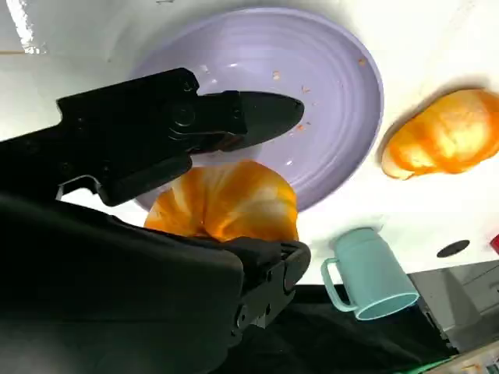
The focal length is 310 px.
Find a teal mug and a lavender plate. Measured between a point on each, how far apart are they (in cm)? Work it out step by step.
Teal mug: pixel (380, 290), depth ≈ 34.5 cm
Lavender plate: pixel (290, 52), depth ≈ 19.2 cm
Gap in the image plane ≈ 23.5 cm
Depth gap = 34.5 - 19.2 = 15.3 cm
Distance = √(gap in the image plane² + depth gap²) = √(23.5² + 15.3²) = 28.0 cm
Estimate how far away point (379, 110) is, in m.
0.219
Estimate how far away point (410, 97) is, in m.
0.250
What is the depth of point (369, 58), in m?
0.184
